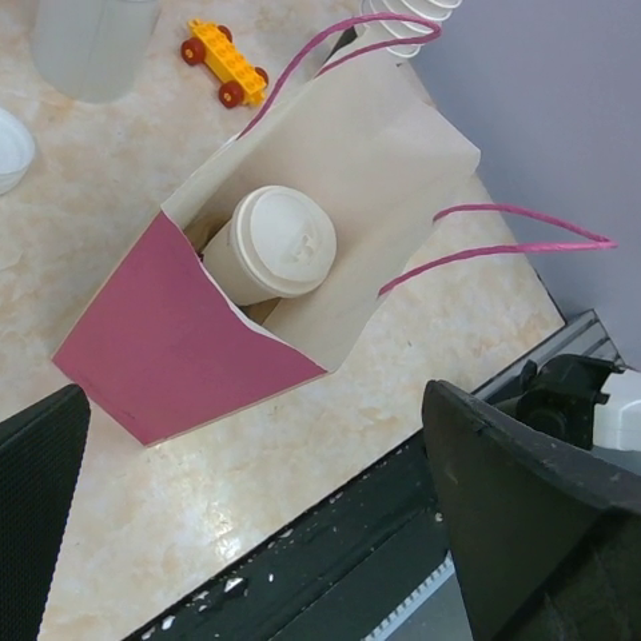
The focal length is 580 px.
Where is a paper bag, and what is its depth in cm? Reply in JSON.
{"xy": [168, 357], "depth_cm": 33.3}
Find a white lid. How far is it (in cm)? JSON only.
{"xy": [282, 226], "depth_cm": 44.3}
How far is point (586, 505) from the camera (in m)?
0.07
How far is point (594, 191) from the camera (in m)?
0.77
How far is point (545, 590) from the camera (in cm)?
8.6
